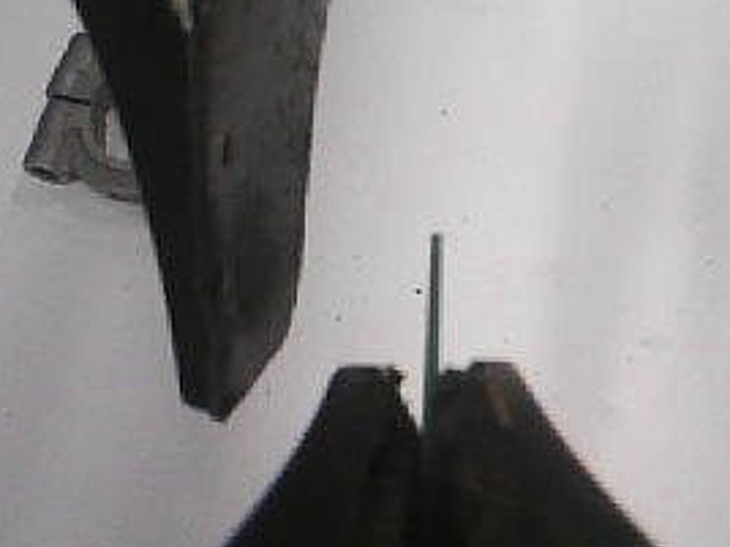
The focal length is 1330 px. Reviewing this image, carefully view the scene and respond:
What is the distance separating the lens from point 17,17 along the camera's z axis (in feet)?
1.185

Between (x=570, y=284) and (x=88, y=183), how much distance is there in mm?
120

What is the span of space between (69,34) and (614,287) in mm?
160

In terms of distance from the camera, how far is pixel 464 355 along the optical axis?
31.0 cm

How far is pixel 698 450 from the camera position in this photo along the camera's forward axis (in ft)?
0.964

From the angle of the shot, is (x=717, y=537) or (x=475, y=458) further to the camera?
(x=717, y=537)

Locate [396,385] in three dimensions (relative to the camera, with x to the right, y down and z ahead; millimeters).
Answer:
(3, 11, 132)

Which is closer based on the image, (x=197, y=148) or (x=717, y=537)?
(x=197, y=148)

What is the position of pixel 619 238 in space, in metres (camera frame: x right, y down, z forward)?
(0.060, -0.008, 0.314)

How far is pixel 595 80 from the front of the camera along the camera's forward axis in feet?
1.079

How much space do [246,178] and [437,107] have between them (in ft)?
0.623

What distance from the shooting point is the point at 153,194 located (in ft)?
0.464

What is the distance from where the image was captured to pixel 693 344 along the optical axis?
302 millimetres

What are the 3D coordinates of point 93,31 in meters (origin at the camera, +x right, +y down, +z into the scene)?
(-0.027, -0.024, 0.132)

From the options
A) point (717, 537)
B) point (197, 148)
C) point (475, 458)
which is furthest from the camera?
point (717, 537)

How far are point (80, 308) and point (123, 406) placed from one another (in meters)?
0.028

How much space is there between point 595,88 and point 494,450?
23.5 centimetres

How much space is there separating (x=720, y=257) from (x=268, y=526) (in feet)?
0.760

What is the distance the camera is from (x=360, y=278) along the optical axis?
320 mm

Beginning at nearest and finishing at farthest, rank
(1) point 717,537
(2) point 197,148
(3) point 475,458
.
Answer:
(3) point 475,458 → (2) point 197,148 → (1) point 717,537

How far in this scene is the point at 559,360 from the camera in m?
0.306

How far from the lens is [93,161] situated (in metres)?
0.331
